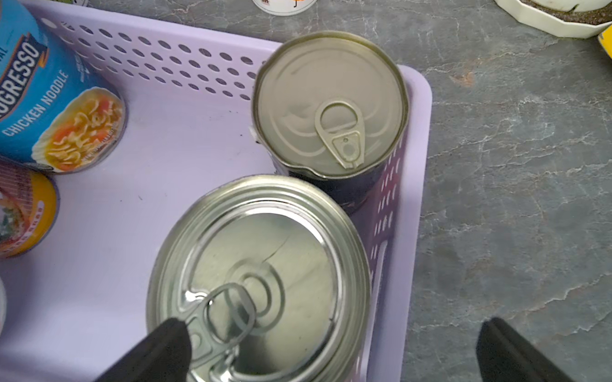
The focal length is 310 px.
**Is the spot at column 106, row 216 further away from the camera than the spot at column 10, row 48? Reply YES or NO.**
YES

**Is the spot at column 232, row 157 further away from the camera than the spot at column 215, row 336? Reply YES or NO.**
YES

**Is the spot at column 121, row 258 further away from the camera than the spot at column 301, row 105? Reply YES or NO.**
YES

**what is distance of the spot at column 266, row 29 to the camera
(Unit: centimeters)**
28.7 cm

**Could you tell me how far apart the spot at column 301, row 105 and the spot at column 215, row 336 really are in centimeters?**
9.7 cm

